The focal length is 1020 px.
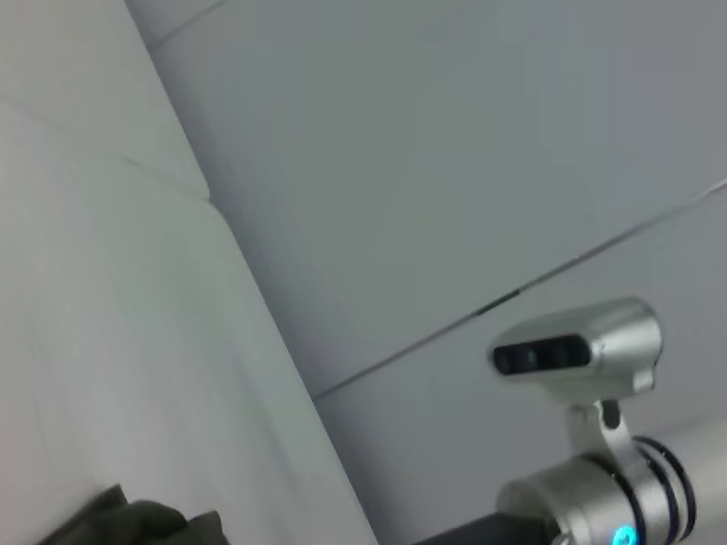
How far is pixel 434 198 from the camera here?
0.91 metres

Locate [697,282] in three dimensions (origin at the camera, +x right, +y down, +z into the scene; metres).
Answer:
(0.268, 0.008, 0.853)

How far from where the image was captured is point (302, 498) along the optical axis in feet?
2.42

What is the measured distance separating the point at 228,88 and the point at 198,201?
146mm

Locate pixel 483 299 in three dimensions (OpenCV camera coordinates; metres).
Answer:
(0.102, 0.023, 0.891)

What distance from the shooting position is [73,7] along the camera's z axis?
32.38 inches

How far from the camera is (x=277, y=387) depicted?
0.81m

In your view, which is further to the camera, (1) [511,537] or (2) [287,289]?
(2) [287,289]

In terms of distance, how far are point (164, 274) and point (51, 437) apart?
255 millimetres

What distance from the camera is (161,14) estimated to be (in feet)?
3.23

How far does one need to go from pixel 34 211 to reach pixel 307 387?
0.40m

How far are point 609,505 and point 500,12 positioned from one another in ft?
1.67

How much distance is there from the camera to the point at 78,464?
0.47 meters

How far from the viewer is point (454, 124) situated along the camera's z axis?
90.9 centimetres

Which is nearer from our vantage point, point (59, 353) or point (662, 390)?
point (59, 353)

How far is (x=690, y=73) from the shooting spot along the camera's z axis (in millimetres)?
866

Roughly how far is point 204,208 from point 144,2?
0.25 m

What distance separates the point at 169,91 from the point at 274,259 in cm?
19.6

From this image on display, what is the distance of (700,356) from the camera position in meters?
0.85

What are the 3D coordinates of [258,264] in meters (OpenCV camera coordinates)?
(-0.096, -0.008, 0.940)
